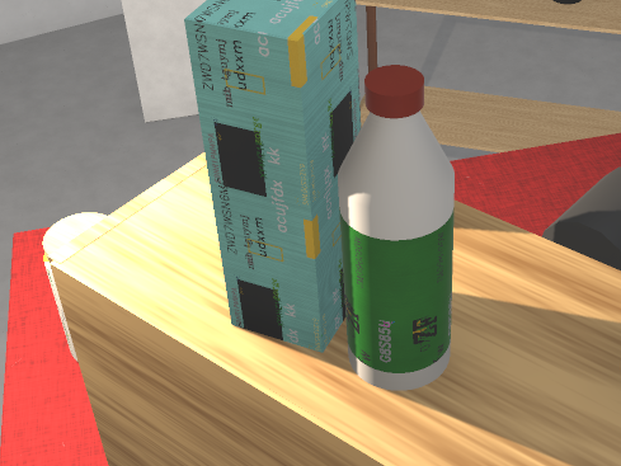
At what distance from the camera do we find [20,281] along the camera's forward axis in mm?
1109

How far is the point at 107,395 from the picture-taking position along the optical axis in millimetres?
778

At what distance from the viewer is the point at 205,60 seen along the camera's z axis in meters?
0.53

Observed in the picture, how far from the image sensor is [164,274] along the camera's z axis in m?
0.70

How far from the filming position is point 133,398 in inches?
29.42

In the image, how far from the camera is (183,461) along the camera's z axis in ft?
2.46

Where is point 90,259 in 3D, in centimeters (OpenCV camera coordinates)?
(-15.0, 1.8, 71.8)

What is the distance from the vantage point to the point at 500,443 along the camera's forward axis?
57.1 cm

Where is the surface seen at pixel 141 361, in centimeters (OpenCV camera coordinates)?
(-11.3, 8.6, 70.5)

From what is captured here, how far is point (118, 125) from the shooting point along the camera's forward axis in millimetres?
2691

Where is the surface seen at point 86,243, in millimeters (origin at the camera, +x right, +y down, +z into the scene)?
(-156, 7, 731)

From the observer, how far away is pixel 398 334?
1.893ft
